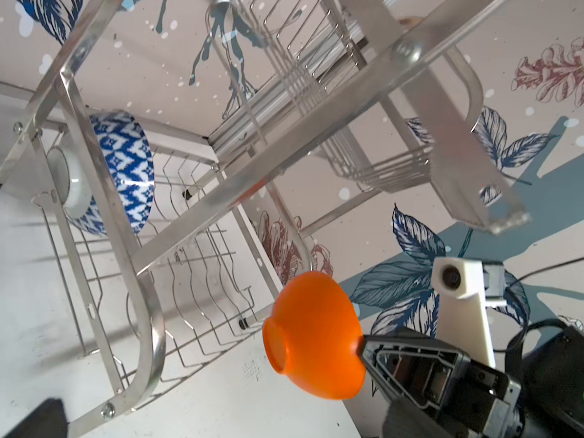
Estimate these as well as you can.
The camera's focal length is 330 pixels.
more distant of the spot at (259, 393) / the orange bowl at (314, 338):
the spot at (259, 393)
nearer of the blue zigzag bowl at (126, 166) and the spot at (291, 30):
the blue zigzag bowl at (126, 166)
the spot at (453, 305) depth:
33 centimetres
